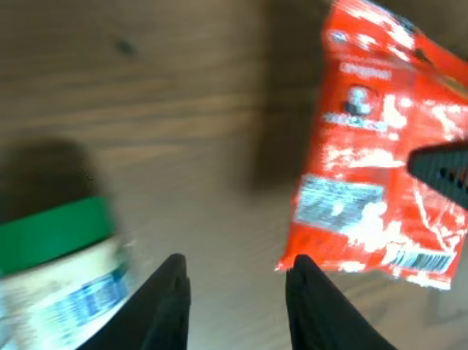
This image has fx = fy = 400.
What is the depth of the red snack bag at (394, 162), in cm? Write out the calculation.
Physical span ≈ 14.2 cm
Endpoints: (374, 268), (420, 31)
Span in pixels = sqrt((420 - 374)^2 + (268 - 31)^2) = 241 px
Distance = focal length * physical span / span in pixels = 400 * 14.2 / 241 = 23.6 cm
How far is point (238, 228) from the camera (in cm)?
29.6
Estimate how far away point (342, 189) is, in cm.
22.6
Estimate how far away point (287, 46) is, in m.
0.333
